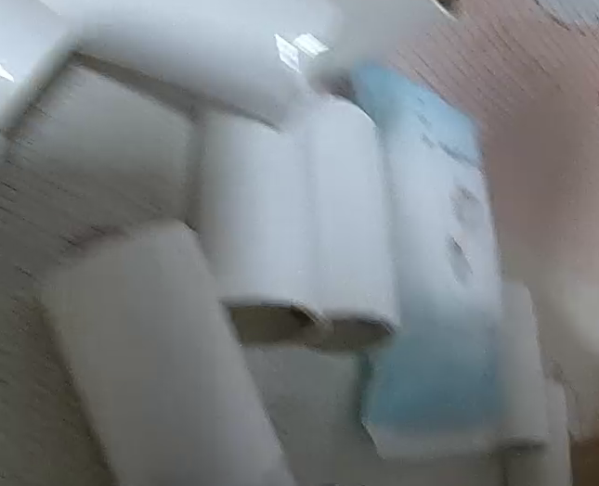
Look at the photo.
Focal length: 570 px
does the camera sit more than 230 millimetres from the spot at (221,441) No.
does the camera sit more than 310 millimetres from the tilted white cardboard tube at (174,391) No.
does the camera sit more than 92 millimetres from the spot at (140,147) Yes.
does the camera sit more than 1000 millimetres from the spot at (580,335) No.
does the camera sit more than 100 millimetres from the spot at (364,279) Yes.
